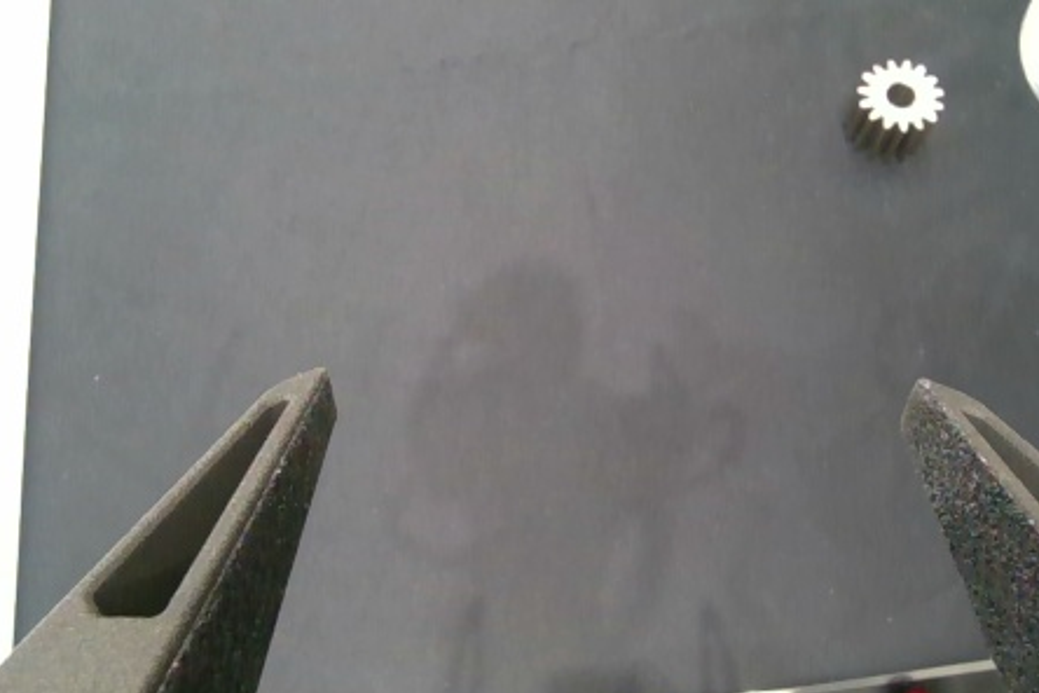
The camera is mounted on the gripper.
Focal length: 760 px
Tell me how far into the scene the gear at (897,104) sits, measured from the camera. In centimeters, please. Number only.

38.9

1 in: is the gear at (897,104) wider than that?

Yes

